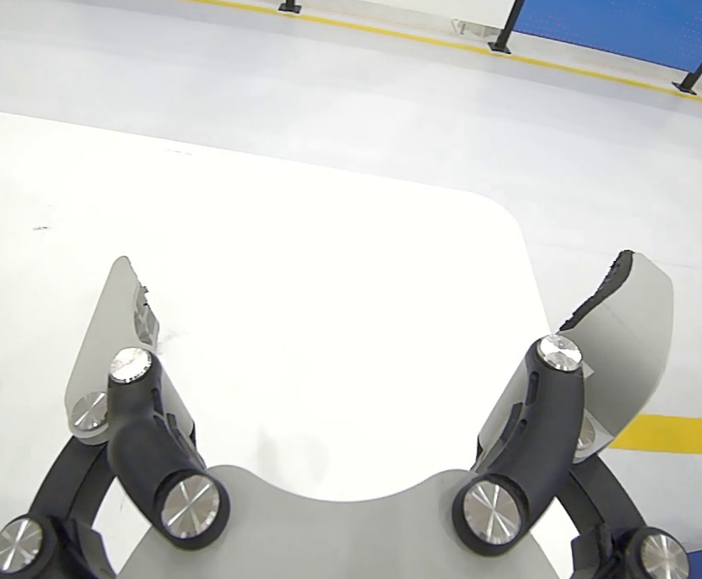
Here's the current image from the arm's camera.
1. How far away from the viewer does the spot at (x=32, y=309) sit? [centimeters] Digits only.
29.3
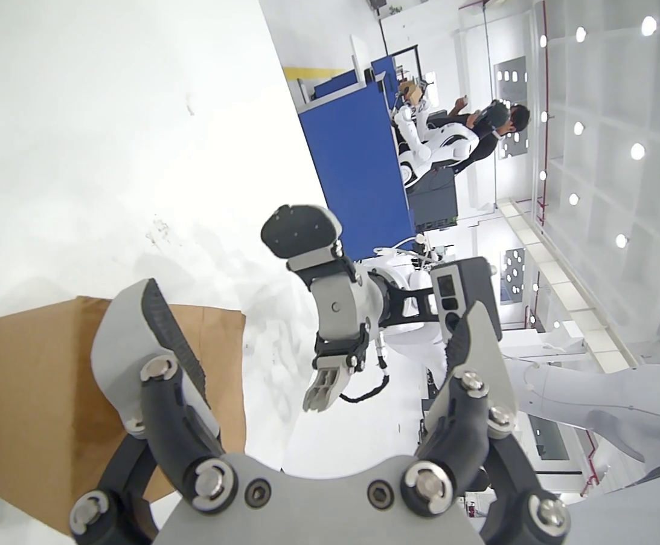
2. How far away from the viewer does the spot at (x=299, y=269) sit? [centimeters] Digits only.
24.0
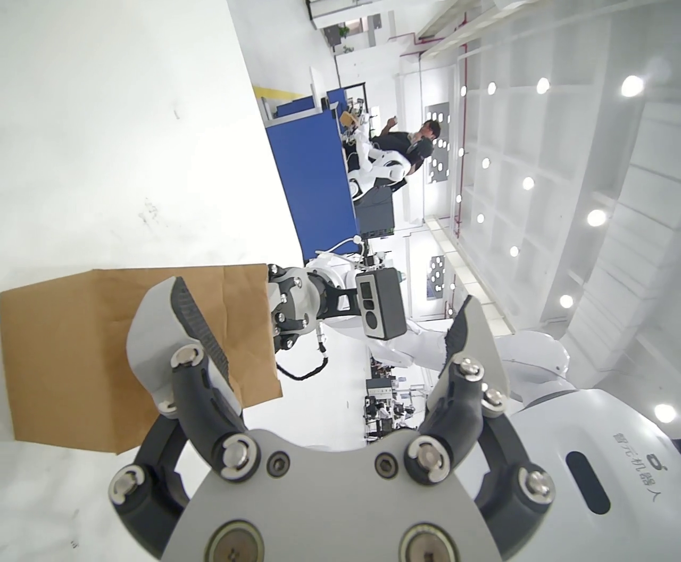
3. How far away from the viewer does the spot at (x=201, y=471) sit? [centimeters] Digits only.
24.9
